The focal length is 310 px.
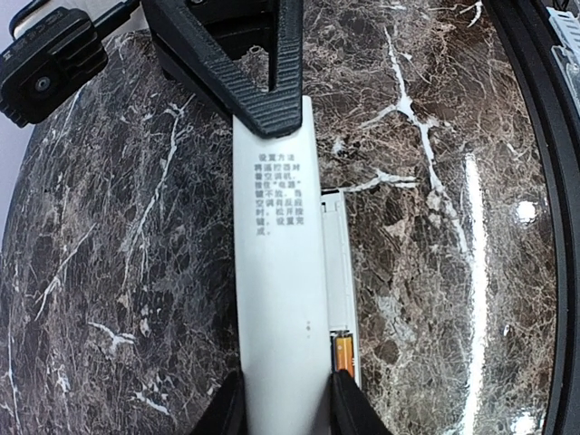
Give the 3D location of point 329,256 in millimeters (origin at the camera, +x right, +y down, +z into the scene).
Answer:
(29, 23, 192)

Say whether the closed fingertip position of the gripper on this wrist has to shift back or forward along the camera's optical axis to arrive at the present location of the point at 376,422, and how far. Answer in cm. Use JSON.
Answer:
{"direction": "back", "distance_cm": 3.2}

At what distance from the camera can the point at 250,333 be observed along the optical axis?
8.9 centimetres

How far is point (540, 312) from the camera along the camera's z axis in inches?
6.24

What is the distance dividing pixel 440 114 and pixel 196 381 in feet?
0.951

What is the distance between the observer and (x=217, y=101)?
0.109m

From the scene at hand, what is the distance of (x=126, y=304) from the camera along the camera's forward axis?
10.14 inches

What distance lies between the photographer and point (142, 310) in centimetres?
25.1

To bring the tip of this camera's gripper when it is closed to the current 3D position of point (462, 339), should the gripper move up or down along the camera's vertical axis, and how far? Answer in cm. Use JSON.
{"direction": "down", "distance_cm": 2.7}

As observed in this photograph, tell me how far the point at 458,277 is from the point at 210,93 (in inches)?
7.34

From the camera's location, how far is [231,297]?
0.230m

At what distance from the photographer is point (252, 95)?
97 millimetres

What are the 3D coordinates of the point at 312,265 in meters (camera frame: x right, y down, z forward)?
(0.009, 0.014, 0.094)

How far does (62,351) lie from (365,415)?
0.357m

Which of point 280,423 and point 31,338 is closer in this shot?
point 280,423

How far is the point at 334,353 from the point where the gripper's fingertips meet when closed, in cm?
9.6

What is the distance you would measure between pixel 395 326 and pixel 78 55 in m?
0.233

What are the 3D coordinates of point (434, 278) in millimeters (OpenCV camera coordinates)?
(103, 40, 190)

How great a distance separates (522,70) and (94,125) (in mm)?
492

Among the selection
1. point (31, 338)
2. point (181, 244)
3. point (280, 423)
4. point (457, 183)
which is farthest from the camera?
point (31, 338)

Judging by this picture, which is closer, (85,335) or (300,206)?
(300,206)

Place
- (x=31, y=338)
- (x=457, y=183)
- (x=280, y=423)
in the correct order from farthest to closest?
(x=31, y=338) > (x=457, y=183) > (x=280, y=423)

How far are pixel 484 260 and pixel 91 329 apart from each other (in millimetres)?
356

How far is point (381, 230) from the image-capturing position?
0.210 metres

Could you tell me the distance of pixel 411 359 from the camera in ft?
0.592

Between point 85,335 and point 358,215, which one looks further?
point 85,335

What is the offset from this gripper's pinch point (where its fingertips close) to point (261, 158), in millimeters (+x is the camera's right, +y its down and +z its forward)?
(-9, -73, 6)
